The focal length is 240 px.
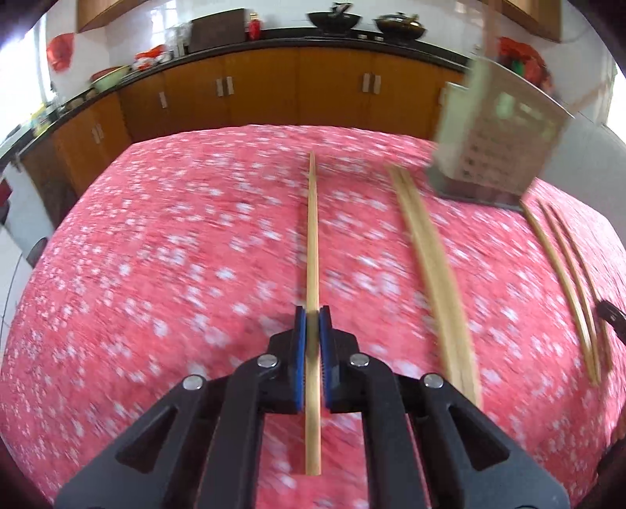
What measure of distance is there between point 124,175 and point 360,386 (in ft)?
1.15

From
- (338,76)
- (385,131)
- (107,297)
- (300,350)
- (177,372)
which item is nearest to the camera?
(300,350)

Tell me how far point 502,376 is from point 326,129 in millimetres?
325

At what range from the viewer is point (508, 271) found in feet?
0.50

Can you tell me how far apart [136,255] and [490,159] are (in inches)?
12.65

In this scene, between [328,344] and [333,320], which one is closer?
[328,344]

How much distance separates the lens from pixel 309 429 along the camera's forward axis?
0.300 feet

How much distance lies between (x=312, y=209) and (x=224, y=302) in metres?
0.10

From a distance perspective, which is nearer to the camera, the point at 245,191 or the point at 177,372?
the point at 177,372

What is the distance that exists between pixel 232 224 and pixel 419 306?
146mm

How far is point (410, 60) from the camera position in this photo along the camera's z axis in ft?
2.77

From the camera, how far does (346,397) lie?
0.07m

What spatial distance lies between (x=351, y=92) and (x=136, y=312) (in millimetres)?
1310

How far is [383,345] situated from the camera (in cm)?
12.2

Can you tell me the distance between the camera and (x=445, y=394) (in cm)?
5.7

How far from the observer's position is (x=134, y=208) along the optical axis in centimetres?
19.3

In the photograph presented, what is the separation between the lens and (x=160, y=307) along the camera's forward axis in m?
0.13

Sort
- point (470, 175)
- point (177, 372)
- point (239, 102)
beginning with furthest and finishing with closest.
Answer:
point (239, 102), point (470, 175), point (177, 372)

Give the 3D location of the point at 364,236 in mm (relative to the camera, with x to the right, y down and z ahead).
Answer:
(38, -14, 172)

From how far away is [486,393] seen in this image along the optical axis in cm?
9.8

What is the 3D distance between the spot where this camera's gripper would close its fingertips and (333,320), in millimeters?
12

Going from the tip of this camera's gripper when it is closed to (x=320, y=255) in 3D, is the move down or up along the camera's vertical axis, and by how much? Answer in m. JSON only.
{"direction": "up", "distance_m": 0.035}

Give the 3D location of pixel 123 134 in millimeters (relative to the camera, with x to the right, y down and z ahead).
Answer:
(-1244, -795, 1060)

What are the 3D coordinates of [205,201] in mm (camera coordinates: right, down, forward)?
(-94, -48, 195)

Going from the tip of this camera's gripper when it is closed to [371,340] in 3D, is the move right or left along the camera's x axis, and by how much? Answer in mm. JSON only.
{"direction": "right", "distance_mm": 33}

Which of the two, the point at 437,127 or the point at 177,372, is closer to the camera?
the point at 177,372

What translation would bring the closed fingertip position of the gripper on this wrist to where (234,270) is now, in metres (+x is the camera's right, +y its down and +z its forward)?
(-0.051, -0.025, 0.021)
